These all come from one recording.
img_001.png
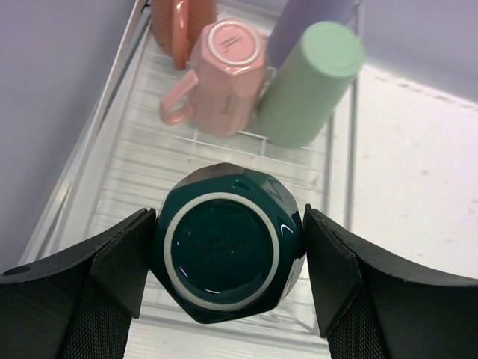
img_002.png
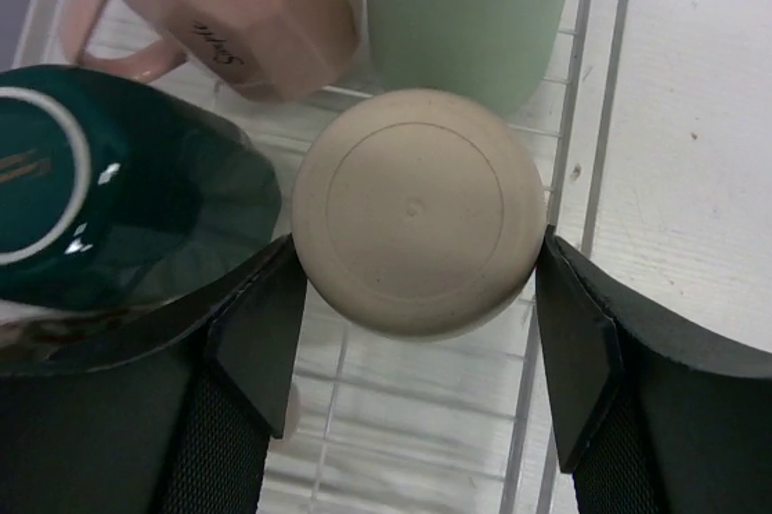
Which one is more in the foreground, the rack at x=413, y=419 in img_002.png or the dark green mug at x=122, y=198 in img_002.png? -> dark green mug
